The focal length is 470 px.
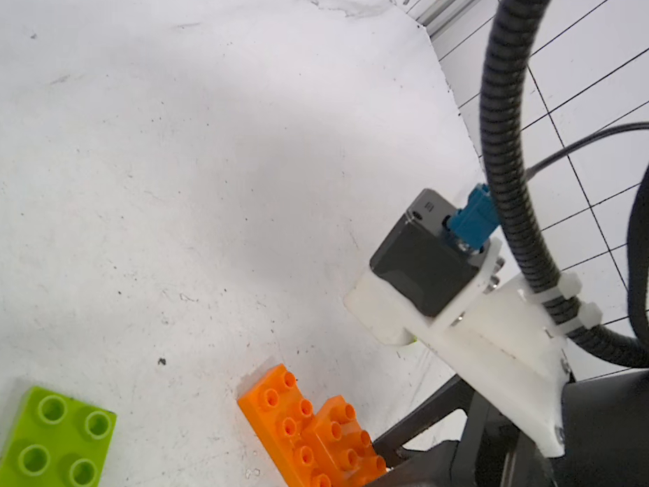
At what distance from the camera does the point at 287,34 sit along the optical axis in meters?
0.421

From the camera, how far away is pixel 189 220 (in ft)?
0.805

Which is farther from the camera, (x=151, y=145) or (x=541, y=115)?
(x=541, y=115)

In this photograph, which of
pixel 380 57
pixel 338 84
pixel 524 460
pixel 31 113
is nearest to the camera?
pixel 524 460

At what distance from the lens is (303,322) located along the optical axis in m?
0.280

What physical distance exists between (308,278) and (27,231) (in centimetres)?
16.7

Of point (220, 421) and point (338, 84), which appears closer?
point (220, 421)

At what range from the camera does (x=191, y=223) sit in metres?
0.246

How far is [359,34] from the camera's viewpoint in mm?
551

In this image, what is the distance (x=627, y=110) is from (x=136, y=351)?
2.236 ft

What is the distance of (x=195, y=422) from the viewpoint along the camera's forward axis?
196 millimetres

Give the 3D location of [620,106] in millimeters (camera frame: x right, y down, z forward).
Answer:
(368, -156, 663)

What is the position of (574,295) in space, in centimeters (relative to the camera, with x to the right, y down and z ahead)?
(7.9, 1.7, 15.8)

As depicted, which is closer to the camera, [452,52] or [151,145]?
[151,145]

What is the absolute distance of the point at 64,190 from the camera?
0.198 metres

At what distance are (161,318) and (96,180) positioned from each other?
0.067m

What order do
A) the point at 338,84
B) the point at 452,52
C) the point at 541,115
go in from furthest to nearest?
the point at 452,52 → the point at 541,115 → the point at 338,84

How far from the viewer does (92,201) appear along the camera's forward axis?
206mm

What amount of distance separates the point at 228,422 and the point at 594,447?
0.145 metres

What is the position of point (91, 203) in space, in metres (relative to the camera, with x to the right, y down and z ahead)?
(-0.104, -0.016, 0.206)

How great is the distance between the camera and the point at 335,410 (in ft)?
0.777

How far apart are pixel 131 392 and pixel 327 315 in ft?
0.477

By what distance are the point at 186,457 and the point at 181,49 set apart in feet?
0.756
